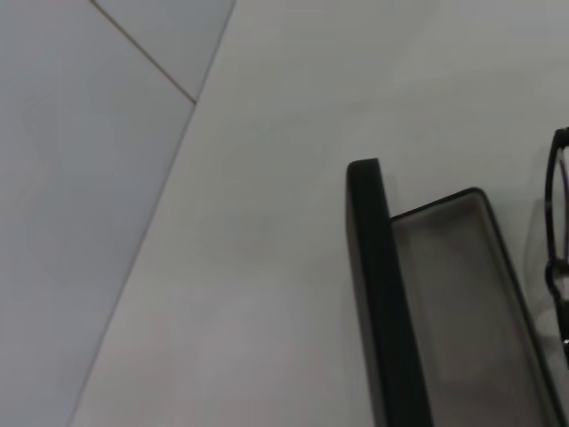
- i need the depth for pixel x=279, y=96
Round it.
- ~0.45 m
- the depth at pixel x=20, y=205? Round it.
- ~0.38 m
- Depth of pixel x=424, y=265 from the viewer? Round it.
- ~0.30 m
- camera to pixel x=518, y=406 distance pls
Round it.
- ~0.24 m
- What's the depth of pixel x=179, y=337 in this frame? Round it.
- ~0.38 m
